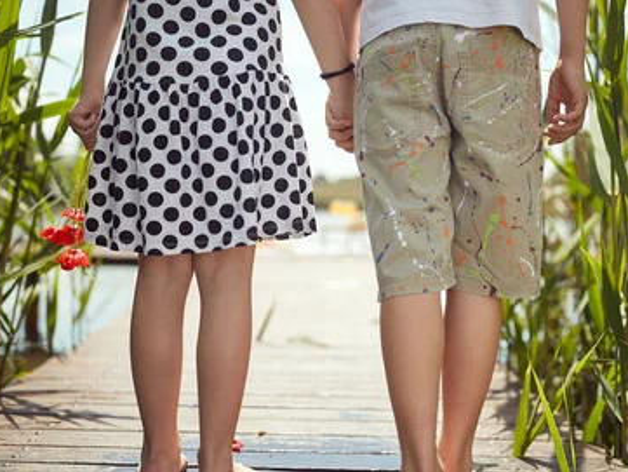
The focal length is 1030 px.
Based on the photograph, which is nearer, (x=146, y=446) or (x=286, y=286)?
(x=146, y=446)

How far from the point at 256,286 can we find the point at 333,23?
11.0 feet

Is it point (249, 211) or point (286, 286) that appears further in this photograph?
point (286, 286)

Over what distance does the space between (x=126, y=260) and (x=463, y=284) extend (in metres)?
4.82

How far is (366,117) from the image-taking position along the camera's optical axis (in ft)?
4.59

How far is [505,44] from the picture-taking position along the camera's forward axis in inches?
54.0

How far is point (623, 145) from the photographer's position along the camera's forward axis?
6.06 feet

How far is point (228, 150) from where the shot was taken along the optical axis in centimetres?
142

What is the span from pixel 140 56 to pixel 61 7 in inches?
22.7

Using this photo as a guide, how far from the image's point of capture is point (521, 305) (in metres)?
2.91

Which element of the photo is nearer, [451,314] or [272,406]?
[451,314]

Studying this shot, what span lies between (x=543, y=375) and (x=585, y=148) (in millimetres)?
657

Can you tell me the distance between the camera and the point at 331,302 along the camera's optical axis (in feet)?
13.8

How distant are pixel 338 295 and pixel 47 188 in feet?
6.85

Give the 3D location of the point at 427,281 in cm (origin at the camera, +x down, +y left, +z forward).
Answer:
(6, -15, 135)

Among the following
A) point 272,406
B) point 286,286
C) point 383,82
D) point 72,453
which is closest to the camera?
point 383,82

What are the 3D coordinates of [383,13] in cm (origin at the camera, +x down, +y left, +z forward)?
(-30, -9, 138)

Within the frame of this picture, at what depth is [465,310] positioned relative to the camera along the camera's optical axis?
1.42 meters

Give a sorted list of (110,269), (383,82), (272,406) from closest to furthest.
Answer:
(383,82)
(272,406)
(110,269)

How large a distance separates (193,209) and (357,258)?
16.8ft

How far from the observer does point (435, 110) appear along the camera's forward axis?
1.38 meters

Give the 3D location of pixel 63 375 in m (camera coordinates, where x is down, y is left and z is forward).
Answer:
(0.33, 0.59, 2.48)

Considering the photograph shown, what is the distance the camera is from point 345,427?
2014 millimetres
